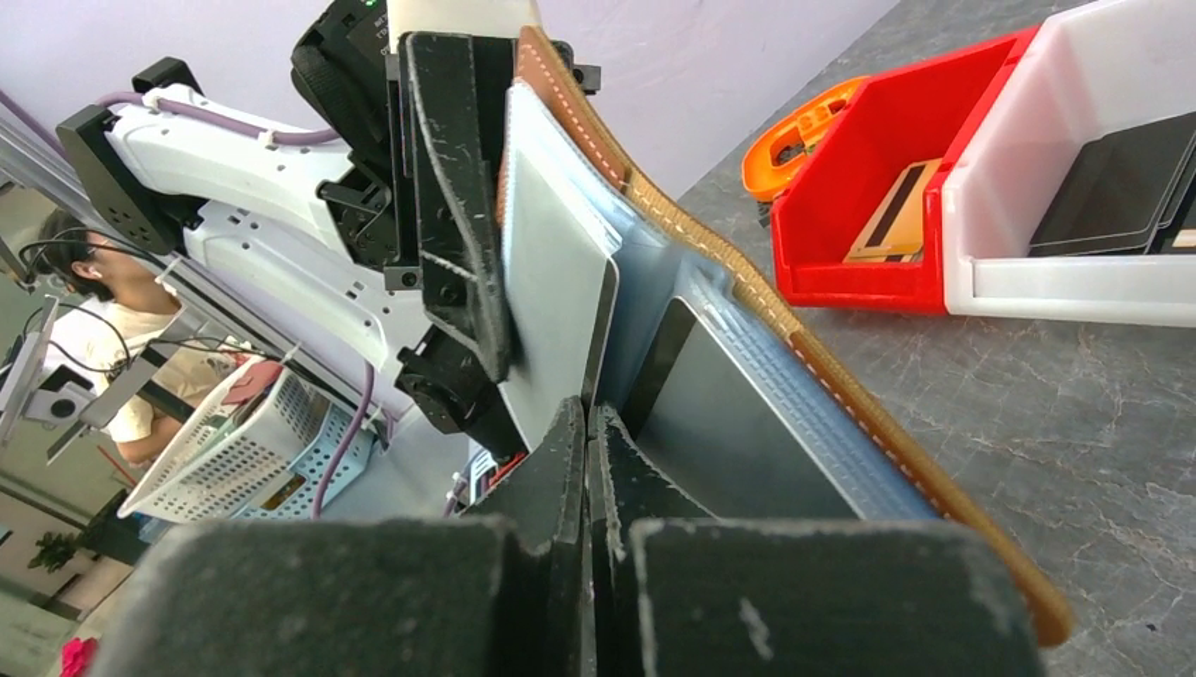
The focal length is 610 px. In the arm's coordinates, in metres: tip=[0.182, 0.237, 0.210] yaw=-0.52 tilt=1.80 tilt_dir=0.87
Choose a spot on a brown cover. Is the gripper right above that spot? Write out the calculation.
Brown cover: at (542, 71)
Going straight down, the gripper lands: below the image
Error right in the image ≈ 0.034 m
Error up in the image ≈ 0.048 m
Image right, in the arm's axes = (cos(yaw), sin(yaw)) = (cos(-0.52), sin(-0.52)) = (0.868, -0.497)
Image up, in the arm's axes = (-sin(yaw), cos(yaw)) = (0.497, 0.868)
Move = error right * image right + error up * image up = 0.034 * (0.868, -0.497) + 0.048 * (0.497, 0.868) = (0.053, 0.025) m
Goal = tip + move = (0.182, 0.237) + (0.053, 0.025) = (0.235, 0.262) m
Length of the move = sqrt(0.053^2 + 0.025^2) = 0.059 m
Lined up (within 0.02 m)? 0.059 >= 0.02, so no
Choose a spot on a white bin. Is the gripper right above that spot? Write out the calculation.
White bin: at (1102, 78)
Going straight down, the gripper lands: below the image
Error right in the image ≈ 0.241 m
Error up in the image ≈ 0.255 m
Image right, in the arm's axes = (cos(yaw), sin(yaw)) = (cos(-0.52), sin(-0.52)) = (0.868, -0.497)
Image up, in the arm's axes = (-sin(yaw), cos(yaw)) = (0.497, 0.868)
Move = error right * image right + error up * image up = 0.241 * (0.868, -0.497) + 0.255 * (0.497, 0.868) = (0.336, 0.102) m
Goal = tip + move = (0.182, 0.237) + (0.336, 0.102) = (0.518, 0.339) m
Length of the move = sqrt(0.336^2 + 0.102^2) = 0.351 m
Lined up (within 0.02 m)? 0.351 >= 0.02, so no
